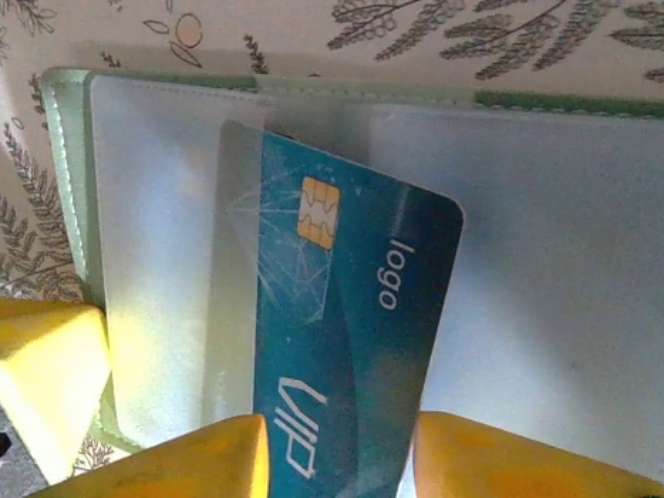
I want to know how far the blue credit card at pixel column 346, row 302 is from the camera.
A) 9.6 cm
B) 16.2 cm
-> A
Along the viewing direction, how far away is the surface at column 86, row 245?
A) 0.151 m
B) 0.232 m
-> A
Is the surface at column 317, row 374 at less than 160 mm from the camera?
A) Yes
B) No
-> A
